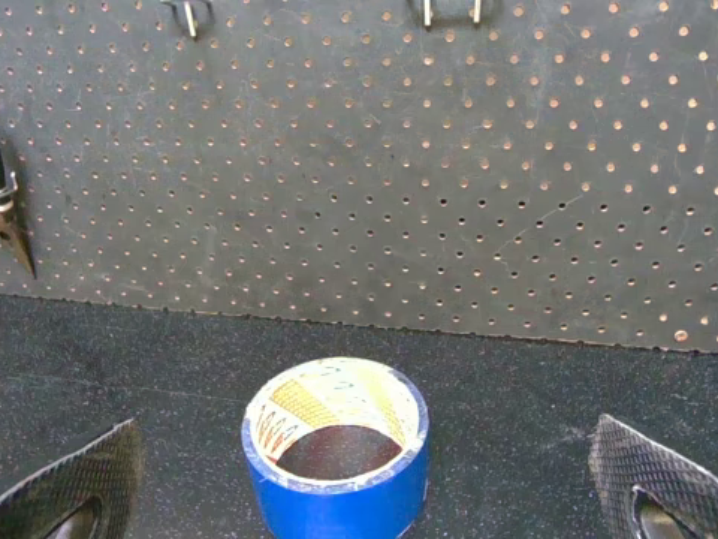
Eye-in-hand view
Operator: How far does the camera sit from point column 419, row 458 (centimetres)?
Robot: 23.2 cm
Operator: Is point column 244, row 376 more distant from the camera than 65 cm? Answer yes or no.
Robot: no
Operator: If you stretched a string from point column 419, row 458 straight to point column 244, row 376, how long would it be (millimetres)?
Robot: 160 mm
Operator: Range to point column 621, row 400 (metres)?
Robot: 0.307 m
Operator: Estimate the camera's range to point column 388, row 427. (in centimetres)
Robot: 28.9 cm
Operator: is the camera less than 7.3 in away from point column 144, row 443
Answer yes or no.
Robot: no
